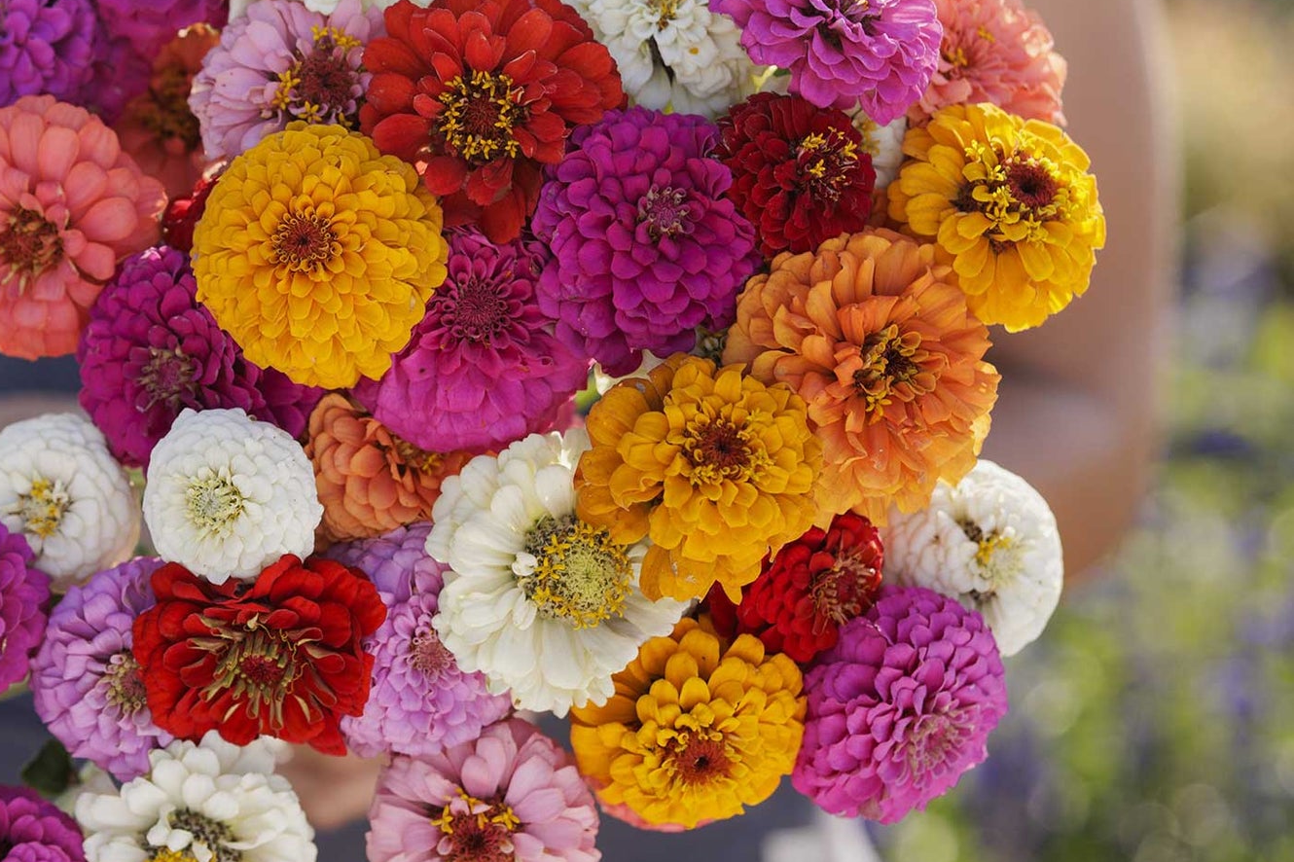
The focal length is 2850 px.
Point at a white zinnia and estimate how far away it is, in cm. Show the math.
Position in the image: (537, 579)
Edge pixels: (485, 454), (591, 700)
Span in the image = √((591 - 485)² + (700 - 454)²) = 268 px
Real span ≈ 6.5 cm
Distance = focal length · real span / span in the image = 2850 · 6.5 / 268 = 69.1 cm
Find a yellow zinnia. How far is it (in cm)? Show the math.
Position in the image: (319, 255)
Edge pixels: (291, 125), (347, 386)
Span in the image = √((347 - 291)² + (386 - 125)²) = 267 px
Real span ≈ 6.3 cm
Distance = focal length · real span / span in the image = 2850 · 6.3 / 267 = 67.2 cm
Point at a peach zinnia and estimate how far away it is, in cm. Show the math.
Position in the image: (874, 367)
Edge pixels: (809, 253), (935, 484)
Span in the image = √((935 - 809)² + (484 - 253)²) = 263 px
Real span ≈ 6.1 cm
Distance = focal length · real span / span in the image = 2850 · 6.1 / 263 = 66.1 cm
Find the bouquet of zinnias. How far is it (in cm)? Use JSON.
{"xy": [403, 382], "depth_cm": 68.3}
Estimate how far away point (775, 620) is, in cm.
70.5
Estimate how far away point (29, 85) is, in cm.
72.3
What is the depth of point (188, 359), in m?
0.704
